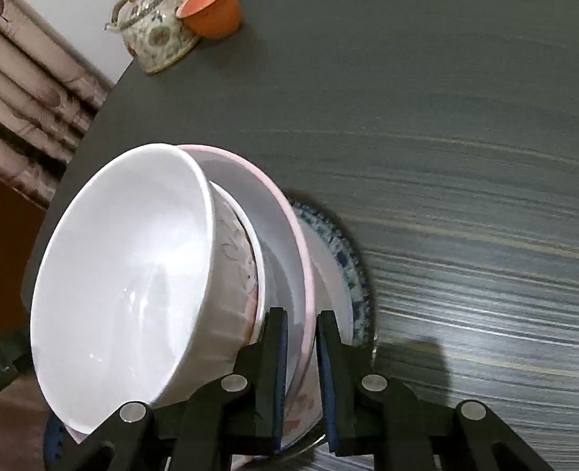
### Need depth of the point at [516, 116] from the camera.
20.5 centimeters

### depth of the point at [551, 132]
18.8 centimeters

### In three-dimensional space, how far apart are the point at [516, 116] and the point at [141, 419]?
29.6 centimeters

